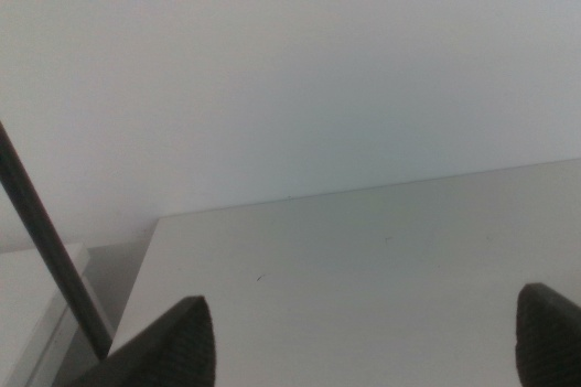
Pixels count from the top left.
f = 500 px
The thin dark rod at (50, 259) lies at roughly 43 cm from the camera.
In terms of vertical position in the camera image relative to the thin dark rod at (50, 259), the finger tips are further down.
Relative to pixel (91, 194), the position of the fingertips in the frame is lower.
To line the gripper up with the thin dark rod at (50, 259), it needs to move 26 cm to the left.
